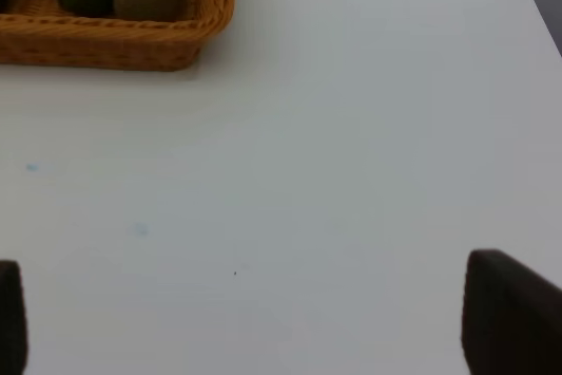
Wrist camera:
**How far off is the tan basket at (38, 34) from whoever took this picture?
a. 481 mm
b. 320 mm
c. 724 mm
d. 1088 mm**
a

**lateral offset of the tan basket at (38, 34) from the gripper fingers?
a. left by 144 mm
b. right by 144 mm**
a

